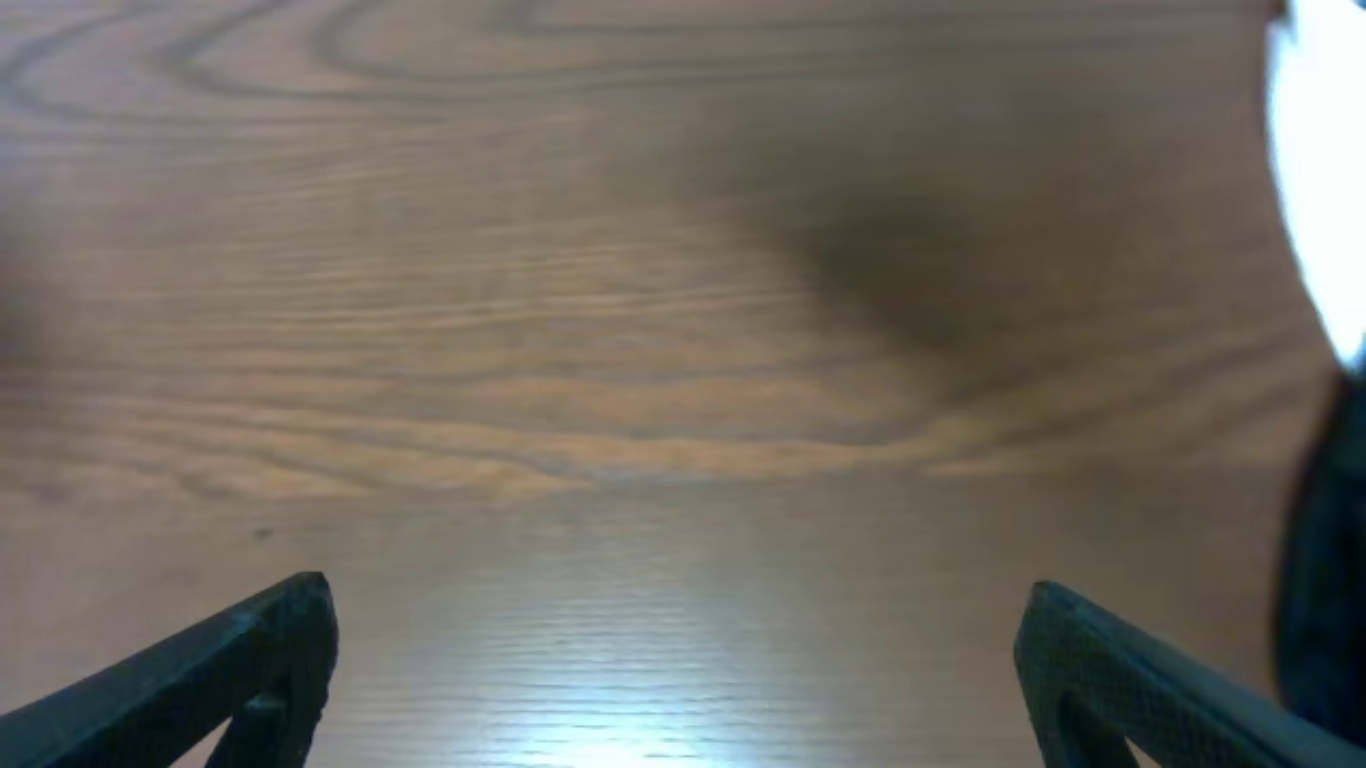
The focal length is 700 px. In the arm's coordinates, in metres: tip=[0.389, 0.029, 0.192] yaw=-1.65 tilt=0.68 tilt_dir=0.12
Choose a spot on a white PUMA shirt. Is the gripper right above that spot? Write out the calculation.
White PUMA shirt: pixel (1315, 39)
Spot straight below the gripper: (752, 576)
Offset right in the image ≈ 0.234 m
Offset up in the image ≈ 0.216 m
Image right, in the arm's axes = (cos(yaw), sin(yaw)) = (cos(-1.65), sin(-1.65)) = (-0.079, -0.997)
Image up, in the arm's axes = (-sin(yaw), cos(yaw)) = (0.997, -0.079)
Move = offset right × image right + offset up × image up = 0.234 × (-0.079, -0.997) + 0.216 × (0.997, -0.079) = (0.197, -0.250) m
Target = tip + move = (0.389, 0.029) + (0.197, -0.250) = (0.586, -0.221) m
Length of the move = √(0.197² + (-0.250)²) = 0.318 m
Lined up (within 0.02 m)? 0.318 ≥ 0.02, so no
